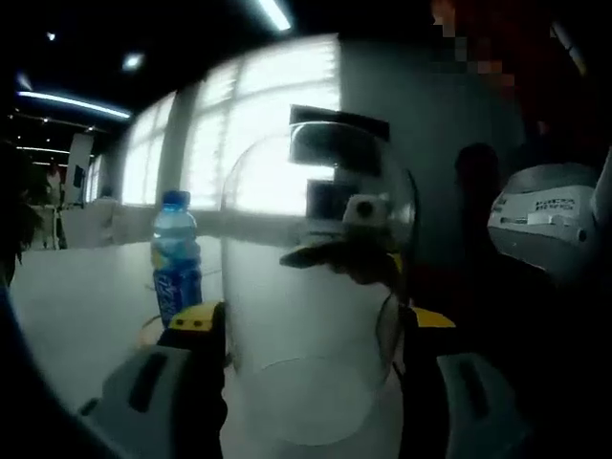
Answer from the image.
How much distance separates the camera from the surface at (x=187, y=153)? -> 202.8 cm.
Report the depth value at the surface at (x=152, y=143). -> The camera is 237.1 cm from the surface at (x=152, y=143).
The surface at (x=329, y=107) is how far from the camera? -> Close to 148.3 cm.
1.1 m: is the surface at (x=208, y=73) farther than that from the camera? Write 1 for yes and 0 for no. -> 1
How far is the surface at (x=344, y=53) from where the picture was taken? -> Approximately 140.2 cm.
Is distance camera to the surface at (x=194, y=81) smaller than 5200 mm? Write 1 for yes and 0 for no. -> 1
